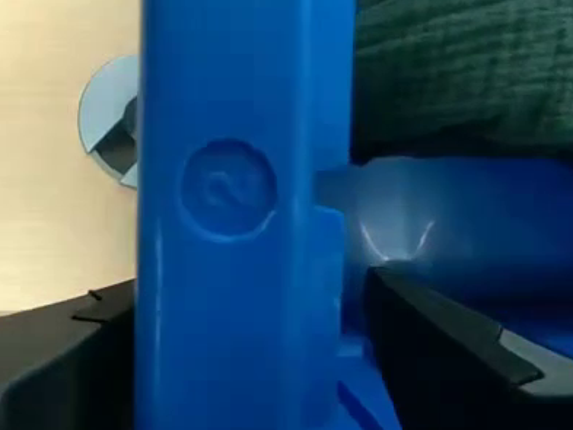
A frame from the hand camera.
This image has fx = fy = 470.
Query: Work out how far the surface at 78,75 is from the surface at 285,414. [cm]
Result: 22.8
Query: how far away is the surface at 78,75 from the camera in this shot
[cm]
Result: 23.4
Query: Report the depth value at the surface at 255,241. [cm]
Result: 5.7
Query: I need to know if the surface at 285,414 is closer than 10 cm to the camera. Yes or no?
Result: Yes.
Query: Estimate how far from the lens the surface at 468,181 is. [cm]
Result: 26.7
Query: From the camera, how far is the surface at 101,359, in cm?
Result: 6.0
